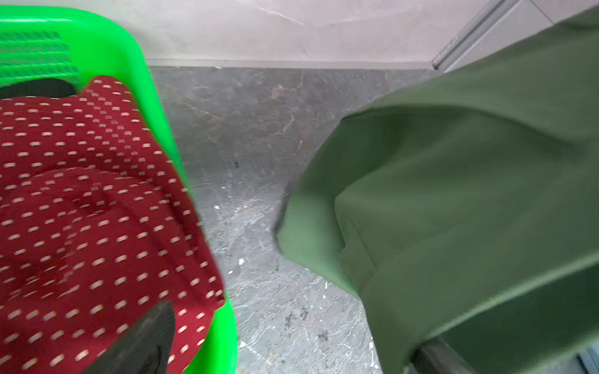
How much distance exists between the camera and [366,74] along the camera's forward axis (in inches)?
21.28

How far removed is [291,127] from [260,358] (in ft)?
0.977

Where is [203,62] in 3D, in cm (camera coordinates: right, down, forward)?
(-15.9, -19.3, 38.8)

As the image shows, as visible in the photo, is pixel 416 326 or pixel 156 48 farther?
pixel 156 48

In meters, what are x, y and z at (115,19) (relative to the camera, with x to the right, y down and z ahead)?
(-0.249, -0.213, 0.305)

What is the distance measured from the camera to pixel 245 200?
32.6cm

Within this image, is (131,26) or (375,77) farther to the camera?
(375,77)

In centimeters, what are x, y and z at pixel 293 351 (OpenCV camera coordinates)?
(-0.9, 16.8, 28.1)

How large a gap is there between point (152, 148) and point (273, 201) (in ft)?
0.561

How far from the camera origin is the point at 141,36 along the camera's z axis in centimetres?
33.8

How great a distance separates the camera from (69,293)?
13.8 cm

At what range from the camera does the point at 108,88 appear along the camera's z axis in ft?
0.750

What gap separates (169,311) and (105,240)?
4.17 inches

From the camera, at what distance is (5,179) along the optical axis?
17.6cm

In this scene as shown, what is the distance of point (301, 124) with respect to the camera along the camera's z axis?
0.415 m

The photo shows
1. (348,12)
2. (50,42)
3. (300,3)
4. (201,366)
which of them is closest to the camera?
(201,366)

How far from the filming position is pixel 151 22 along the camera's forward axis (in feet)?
1.076

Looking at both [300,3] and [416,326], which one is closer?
[416,326]

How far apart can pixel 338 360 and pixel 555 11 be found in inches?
28.53

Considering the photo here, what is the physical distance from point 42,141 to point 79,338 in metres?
0.170

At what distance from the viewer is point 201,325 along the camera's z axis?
0.163 metres

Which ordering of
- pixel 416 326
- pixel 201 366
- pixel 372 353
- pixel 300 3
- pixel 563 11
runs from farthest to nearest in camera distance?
pixel 563 11
pixel 300 3
pixel 372 353
pixel 201 366
pixel 416 326

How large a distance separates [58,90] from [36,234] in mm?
170
